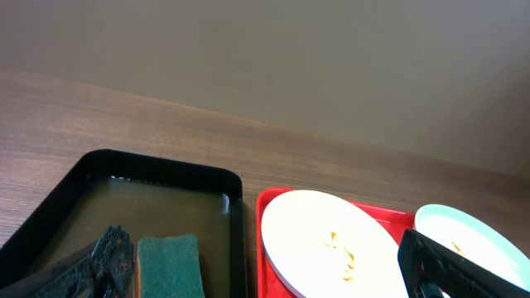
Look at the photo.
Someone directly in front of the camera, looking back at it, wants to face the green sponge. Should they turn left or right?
right
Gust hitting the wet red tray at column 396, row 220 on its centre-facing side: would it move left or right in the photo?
right
